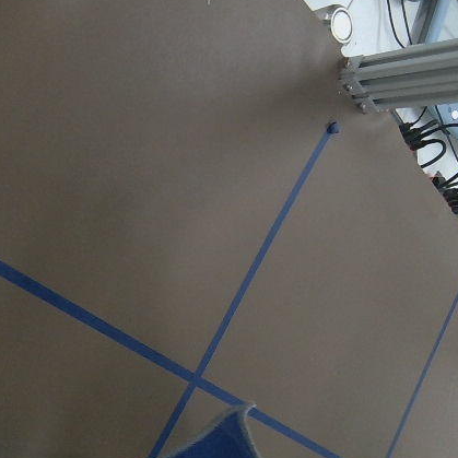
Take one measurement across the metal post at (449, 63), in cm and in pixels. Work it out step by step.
Real size ≈ 6.4 cm
Endpoints: (445, 40), (456, 102)
Size in pixels = √((456 − 445)² + (102 − 40)²) = 63 px
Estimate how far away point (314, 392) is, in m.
0.629
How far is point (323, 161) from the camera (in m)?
0.593
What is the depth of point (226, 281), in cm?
52.8
